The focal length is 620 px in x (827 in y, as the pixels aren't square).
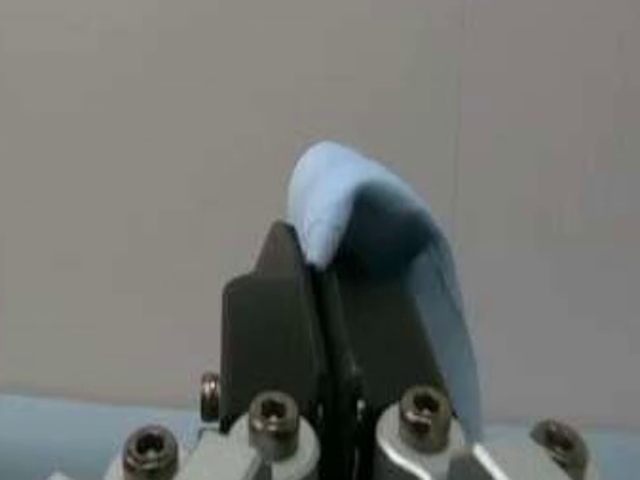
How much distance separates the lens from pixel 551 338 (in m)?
0.755

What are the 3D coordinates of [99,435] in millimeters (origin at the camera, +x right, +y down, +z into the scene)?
(-266, 177, 710)

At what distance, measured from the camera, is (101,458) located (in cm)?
68.8

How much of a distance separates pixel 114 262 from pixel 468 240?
0.423m

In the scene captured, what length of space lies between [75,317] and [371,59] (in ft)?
1.403

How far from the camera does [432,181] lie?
0.745 meters

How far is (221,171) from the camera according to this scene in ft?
2.399

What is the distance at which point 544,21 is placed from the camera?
741mm

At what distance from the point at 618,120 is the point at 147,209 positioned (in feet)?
1.810

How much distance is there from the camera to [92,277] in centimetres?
72.9

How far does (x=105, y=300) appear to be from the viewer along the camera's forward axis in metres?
0.730

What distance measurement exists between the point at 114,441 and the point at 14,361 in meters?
0.159

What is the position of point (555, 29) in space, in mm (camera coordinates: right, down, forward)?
(264, -179, 742)

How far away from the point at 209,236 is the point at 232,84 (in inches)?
5.44

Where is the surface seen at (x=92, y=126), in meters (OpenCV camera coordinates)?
(-0.278, -0.104, 0.724)

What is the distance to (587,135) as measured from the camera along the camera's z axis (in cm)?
74.9

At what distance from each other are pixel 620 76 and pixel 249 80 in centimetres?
42.2

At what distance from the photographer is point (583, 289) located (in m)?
0.754
